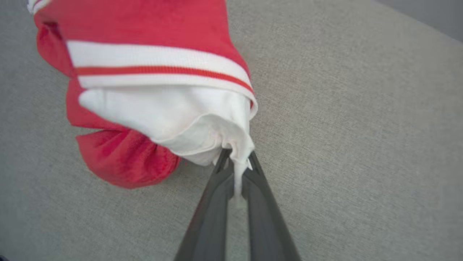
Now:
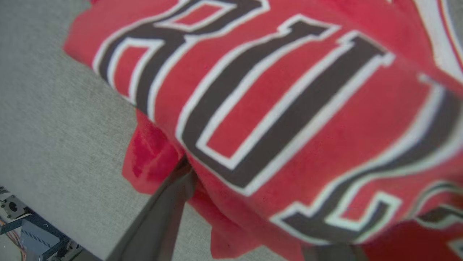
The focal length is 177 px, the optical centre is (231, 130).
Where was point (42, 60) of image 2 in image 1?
[48, 110]
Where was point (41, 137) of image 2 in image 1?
[34, 166]
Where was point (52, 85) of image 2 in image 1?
[53, 126]
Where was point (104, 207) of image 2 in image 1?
[77, 221]
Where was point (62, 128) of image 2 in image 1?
[54, 156]
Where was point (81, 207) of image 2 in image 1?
[57, 226]
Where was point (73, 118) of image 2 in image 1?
[65, 147]
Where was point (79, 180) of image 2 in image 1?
[60, 199]
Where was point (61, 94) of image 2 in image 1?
[58, 131]
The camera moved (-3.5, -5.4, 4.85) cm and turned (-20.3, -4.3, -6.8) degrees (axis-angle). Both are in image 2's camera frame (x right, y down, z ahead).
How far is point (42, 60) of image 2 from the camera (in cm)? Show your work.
Same point in image 1: (48, 110)
Lens distortion: too large to triangulate
Estimated depth ≈ 11.7 cm
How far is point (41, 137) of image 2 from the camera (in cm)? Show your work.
Same point in image 1: (34, 166)
Lens distortion: too large to triangulate
Estimated depth ≈ 13.0 cm
